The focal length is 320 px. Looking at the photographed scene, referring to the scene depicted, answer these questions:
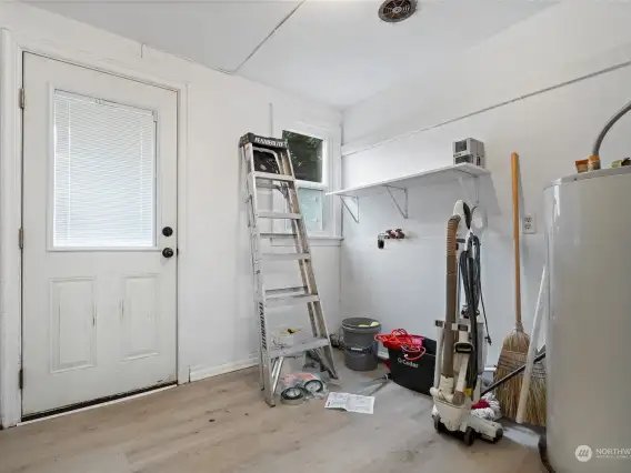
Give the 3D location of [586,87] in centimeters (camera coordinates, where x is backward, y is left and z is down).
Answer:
(-191, -153, -85)

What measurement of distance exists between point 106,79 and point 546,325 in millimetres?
2873

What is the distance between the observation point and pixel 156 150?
2.26m

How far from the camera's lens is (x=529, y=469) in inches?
57.7

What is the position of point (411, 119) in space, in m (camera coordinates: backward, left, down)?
(-2.76, -0.80, -0.98)

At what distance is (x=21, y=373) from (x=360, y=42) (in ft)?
9.66

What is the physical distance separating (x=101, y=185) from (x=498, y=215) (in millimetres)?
2609

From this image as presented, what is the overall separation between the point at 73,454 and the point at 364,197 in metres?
2.72

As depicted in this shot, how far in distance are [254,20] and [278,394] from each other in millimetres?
2424

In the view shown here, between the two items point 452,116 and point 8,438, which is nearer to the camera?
point 8,438

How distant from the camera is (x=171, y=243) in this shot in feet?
7.56

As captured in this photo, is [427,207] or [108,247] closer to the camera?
[108,247]

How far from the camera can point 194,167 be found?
242cm

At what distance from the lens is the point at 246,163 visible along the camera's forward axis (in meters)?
2.59

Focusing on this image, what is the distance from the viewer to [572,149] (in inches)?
76.5

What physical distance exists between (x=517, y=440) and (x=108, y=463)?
1972 mm

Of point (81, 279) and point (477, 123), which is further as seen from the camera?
point (477, 123)

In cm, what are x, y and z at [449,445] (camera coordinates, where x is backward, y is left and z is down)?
(-162, -65, 103)

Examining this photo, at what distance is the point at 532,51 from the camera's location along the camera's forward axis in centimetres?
211

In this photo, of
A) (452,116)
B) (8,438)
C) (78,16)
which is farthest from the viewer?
(452,116)

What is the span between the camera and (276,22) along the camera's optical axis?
2.07 metres

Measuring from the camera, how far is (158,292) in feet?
7.35

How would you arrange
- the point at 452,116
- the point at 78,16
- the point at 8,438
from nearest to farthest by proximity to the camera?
the point at 8,438, the point at 78,16, the point at 452,116
